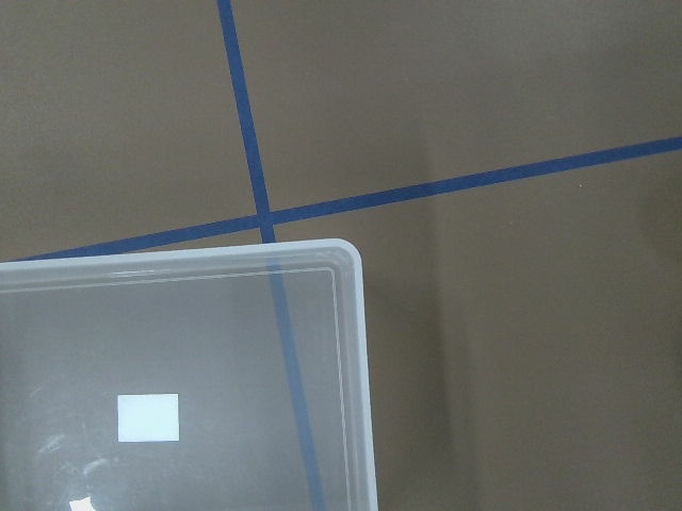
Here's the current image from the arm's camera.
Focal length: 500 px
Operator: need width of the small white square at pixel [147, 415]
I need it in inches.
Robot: 1.8
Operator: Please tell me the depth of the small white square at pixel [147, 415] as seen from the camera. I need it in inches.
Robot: 14.6
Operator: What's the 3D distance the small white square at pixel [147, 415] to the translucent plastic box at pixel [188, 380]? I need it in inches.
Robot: 1.6
